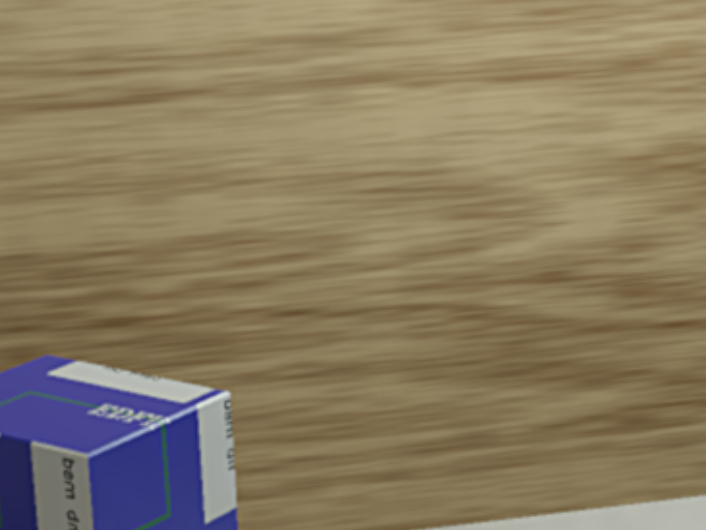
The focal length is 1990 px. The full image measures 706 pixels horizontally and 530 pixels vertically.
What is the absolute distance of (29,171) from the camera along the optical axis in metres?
1.130

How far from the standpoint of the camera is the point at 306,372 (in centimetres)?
119.4

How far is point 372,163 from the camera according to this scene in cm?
116.9

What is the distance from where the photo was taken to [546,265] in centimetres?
120.8
